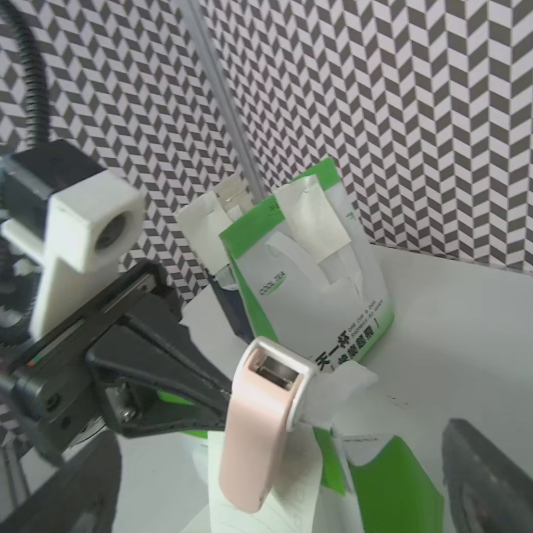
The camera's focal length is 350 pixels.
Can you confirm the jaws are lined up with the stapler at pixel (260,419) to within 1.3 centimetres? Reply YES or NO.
NO
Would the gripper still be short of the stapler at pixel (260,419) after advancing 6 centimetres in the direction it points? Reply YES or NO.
NO
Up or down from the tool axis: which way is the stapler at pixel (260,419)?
down
